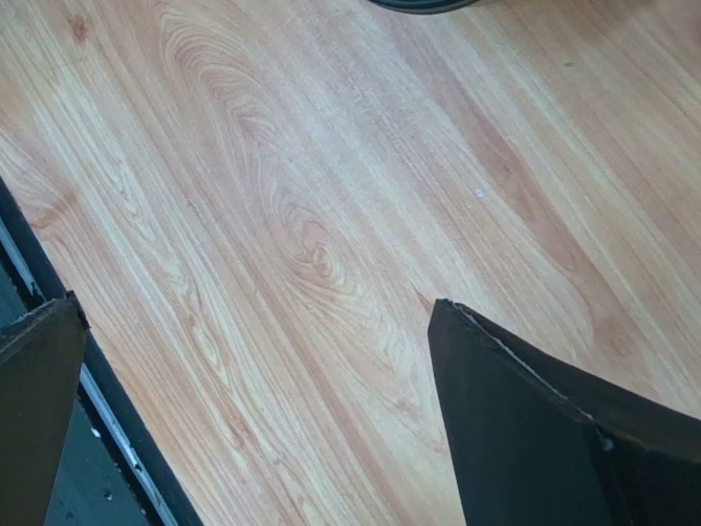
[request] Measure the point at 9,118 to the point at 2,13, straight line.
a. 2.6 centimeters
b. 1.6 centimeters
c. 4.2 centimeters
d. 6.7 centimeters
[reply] d.
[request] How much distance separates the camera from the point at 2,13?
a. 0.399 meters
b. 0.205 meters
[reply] a.
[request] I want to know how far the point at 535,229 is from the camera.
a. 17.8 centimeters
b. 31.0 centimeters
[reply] b.
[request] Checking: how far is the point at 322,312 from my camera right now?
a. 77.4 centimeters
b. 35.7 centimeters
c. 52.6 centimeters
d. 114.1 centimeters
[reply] b.
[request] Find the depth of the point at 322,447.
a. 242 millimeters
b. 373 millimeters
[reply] b.
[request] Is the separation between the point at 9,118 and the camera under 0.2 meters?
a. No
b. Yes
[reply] a.
